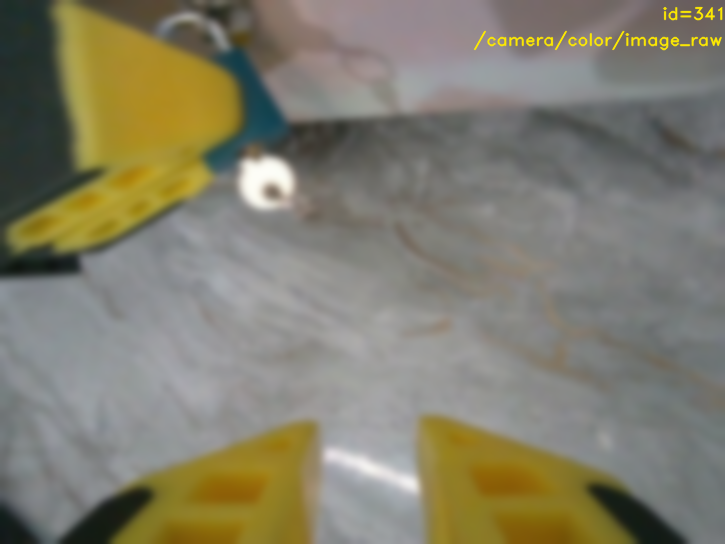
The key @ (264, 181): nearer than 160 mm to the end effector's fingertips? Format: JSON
{"estimate": true}
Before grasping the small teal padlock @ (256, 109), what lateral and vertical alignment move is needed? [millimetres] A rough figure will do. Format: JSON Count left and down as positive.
{"left_mm": 29, "down_mm": -61}
